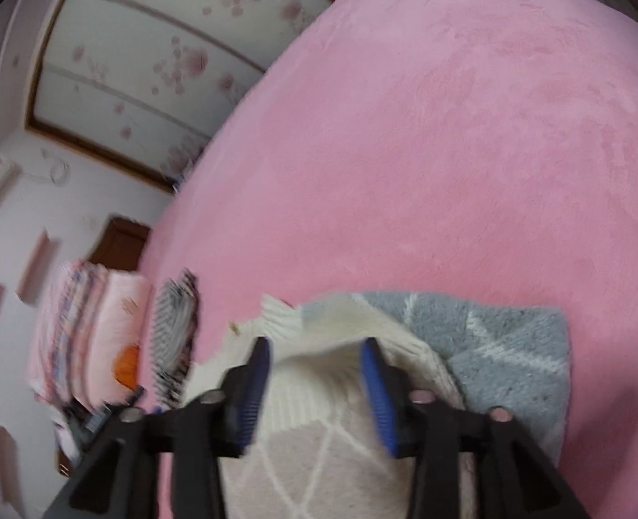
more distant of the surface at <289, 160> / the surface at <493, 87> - The surface at <289, 160>
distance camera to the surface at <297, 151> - 374mm
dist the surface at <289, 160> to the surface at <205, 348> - 314mm
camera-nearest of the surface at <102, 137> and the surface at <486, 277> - The surface at <486, 277>
